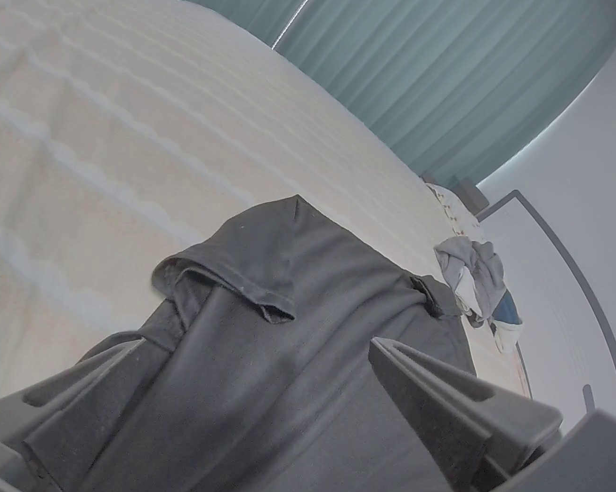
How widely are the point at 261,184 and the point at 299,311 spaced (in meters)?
0.137

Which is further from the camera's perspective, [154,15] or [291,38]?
[291,38]

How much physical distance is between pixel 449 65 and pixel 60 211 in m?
1.799

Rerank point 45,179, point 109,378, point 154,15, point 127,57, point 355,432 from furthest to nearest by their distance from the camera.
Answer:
point 154,15 → point 127,57 → point 355,432 → point 45,179 → point 109,378

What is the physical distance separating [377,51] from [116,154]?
1.559 meters

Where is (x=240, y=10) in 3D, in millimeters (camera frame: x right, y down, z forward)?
(-318, -1361, 995)

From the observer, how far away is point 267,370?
142mm

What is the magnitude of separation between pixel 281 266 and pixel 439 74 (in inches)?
65.56

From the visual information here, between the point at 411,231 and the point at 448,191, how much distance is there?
1013mm

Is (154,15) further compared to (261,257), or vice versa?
(154,15)

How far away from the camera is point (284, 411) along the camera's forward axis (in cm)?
13.5

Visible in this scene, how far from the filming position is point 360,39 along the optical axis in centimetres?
111.8

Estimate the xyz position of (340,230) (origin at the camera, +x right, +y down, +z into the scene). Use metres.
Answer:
(0.040, -0.019, 0.300)

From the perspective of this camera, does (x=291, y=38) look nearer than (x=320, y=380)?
No

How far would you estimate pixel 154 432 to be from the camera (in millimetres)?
82

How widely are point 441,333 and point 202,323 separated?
1.220 ft

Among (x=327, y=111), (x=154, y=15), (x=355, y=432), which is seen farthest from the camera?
(x=327, y=111)

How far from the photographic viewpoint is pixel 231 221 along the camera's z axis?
17.8 centimetres

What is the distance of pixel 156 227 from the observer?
5.55 inches

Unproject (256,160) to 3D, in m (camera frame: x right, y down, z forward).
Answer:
(-0.058, -0.099, 0.267)

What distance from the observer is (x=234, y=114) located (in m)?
0.292

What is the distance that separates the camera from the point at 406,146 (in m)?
1.563

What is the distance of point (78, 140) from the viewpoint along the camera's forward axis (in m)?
0.120
